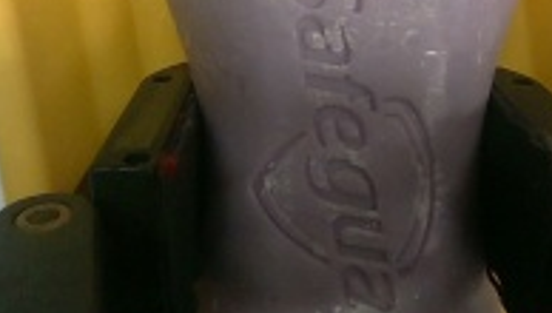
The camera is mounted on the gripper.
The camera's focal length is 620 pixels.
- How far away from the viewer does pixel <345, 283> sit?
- about 7.2 cm
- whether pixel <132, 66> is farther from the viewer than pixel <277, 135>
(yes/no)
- yes
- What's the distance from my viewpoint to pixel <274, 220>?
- about 7.2 cm
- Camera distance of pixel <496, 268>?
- about 8.1 cm
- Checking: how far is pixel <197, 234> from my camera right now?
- about 8.2 cm
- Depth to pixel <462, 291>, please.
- about 7.6 cm
